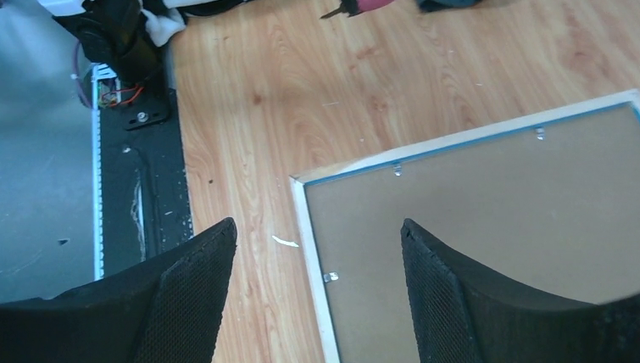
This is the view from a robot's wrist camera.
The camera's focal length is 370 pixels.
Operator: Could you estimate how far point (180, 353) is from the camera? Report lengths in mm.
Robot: 98 millimetres
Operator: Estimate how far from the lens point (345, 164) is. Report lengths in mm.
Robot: 445 millimetres
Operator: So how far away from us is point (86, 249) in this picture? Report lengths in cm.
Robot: 46.9 centimetres
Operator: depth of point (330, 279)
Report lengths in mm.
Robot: 404 millimetres
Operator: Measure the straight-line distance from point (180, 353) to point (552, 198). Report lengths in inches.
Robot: 16.8 inches
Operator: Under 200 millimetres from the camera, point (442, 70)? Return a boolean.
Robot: false
